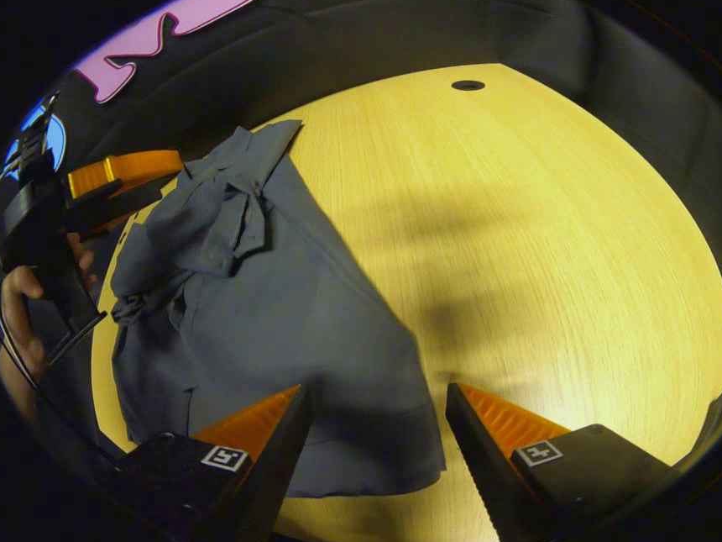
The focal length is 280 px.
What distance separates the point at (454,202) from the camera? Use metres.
I'd say 0.215 meters.
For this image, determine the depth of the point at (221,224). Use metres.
That's 0.298 meters.
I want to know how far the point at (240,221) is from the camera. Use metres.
The depth is 0.283 meters.
